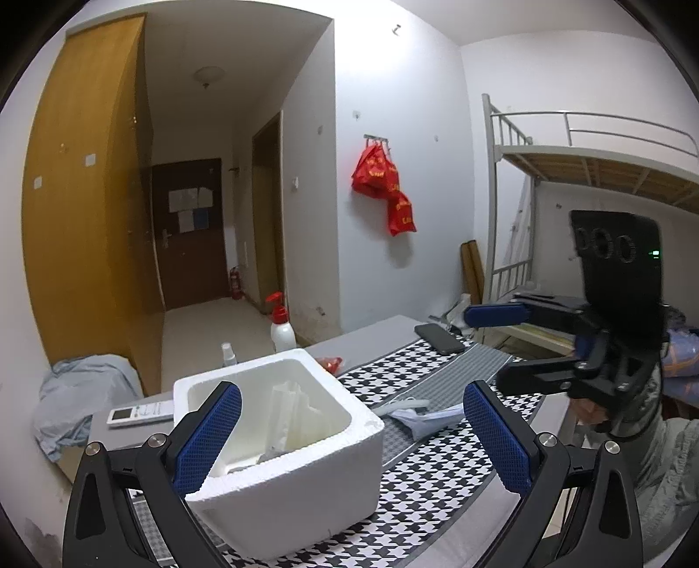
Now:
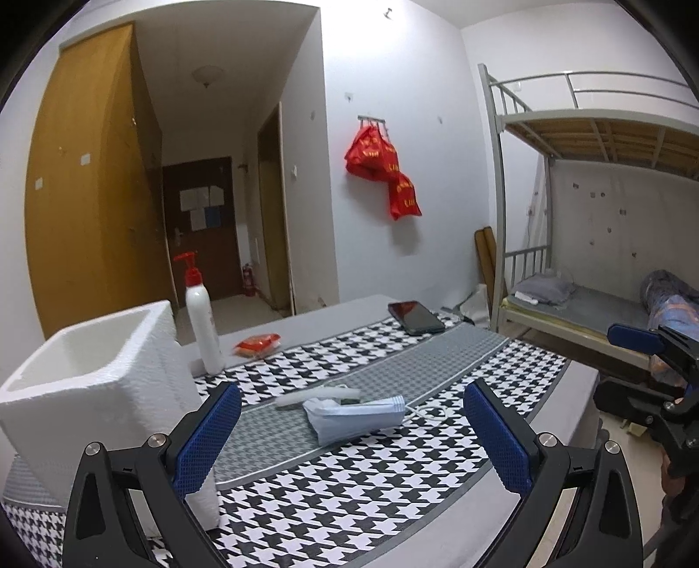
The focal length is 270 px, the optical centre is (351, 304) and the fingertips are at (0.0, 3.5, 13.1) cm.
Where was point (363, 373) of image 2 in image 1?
[420, 387]
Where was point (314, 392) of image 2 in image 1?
[396, 404]
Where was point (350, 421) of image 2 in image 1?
[439, 423]
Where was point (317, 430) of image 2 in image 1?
[415, 431]
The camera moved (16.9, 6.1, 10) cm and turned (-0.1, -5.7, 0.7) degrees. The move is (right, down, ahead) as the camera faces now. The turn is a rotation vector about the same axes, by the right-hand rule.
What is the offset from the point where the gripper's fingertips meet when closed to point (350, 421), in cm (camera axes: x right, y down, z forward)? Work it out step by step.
Same point in image 1: (439, 423)
Lens distortion: too large to triangulate
Depth by eye: about 24.7 cm
Right of the camera: about -0.1 cm
Down from the camera: about 11.5 cm
Offset = (right, down, depth) - fingertips = (-0.1, 11.5, 24.7) - (0.0, 3.5, 13.1) = (-0.1, 8.0, 11.6) cm
Between the fingers? no
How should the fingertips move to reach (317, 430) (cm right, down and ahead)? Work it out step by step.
Same point in image 1: (415, 431)
Lens distortion: too large to triangulate
Depth by eye: about 25.1 cm
Right of the camera: about -3.5 cm
Down from the camera: about 12.7 cm
Offset = (right, down, depth) - fingertips = (-3.5, 12.7, 25.1) - (0.0, 3.5, 13.1) = (-3.5, 9.2, 12.0) cm
Between the fingers? no
